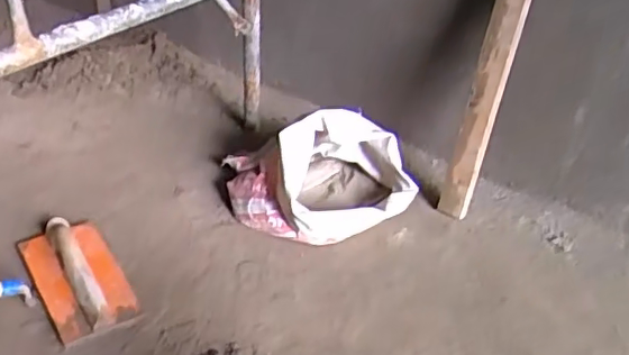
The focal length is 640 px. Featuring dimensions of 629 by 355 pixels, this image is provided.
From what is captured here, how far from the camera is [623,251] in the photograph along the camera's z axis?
1.47 m

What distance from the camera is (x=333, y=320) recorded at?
1.26m

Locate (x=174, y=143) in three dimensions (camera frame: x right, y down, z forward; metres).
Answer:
(-0.374, -0.092, 1.725)

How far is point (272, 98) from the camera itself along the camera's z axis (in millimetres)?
1861

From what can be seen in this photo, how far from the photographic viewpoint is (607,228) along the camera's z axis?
5.101 ft

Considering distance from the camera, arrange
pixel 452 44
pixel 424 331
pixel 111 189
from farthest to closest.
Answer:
pixel 452 44 → pixel 111 189 → pixel 424 331

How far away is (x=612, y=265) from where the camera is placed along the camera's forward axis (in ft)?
4.70

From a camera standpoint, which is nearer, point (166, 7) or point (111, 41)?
point (166, 7)

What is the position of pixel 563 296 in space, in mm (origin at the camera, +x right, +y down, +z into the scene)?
(516, 246, 1336)

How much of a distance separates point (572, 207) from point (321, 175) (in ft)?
2.05

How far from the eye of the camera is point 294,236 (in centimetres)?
141.3

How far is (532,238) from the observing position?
152.7 centimetres

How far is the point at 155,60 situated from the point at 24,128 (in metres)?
0.48

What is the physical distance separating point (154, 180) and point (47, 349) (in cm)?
54.6

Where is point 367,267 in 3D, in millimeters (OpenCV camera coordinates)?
(115, 195, 1388)

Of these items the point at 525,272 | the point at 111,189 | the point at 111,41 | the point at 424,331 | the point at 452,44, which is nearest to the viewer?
the point at 424,331

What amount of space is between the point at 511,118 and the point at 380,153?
31.0 centimetres

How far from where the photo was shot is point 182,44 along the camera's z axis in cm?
206.2

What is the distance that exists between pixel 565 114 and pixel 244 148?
784mm

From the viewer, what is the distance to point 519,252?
1.45m

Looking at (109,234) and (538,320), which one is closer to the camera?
(538,320)

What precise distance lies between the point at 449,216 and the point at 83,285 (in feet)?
2.71

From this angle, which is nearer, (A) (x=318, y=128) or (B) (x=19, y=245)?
(B) (x=19, y=245)
